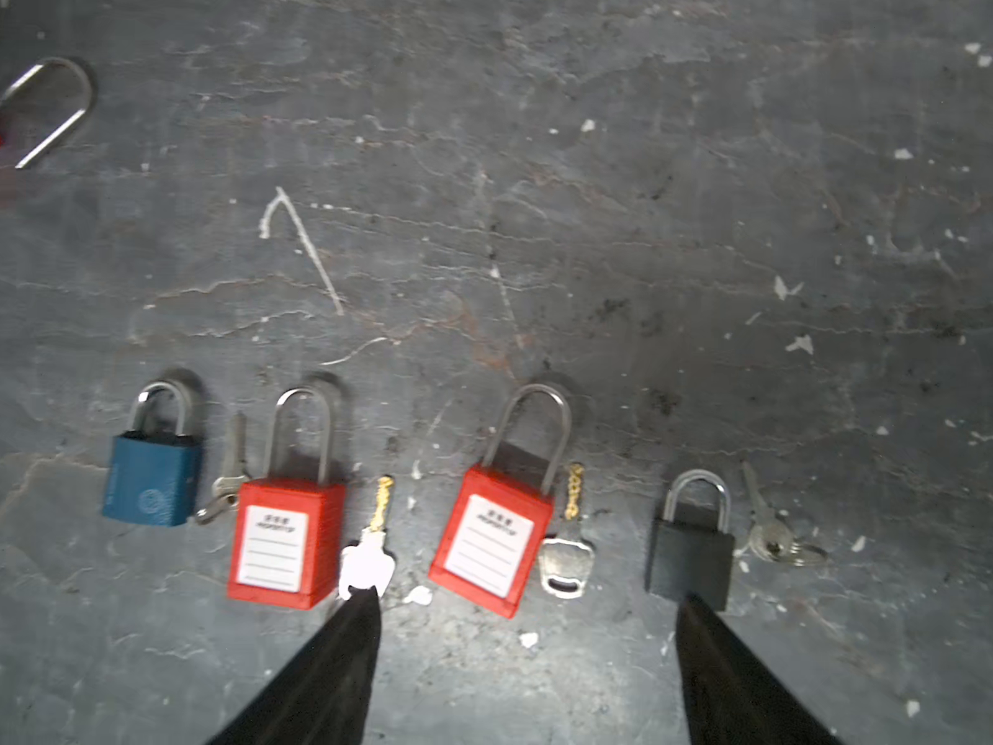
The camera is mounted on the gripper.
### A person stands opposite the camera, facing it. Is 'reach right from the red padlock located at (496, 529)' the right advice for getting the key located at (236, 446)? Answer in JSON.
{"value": "yes"}

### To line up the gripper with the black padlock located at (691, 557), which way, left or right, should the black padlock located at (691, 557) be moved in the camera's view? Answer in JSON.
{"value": "left"}

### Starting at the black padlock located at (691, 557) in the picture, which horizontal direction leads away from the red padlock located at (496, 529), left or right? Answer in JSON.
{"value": "right"}

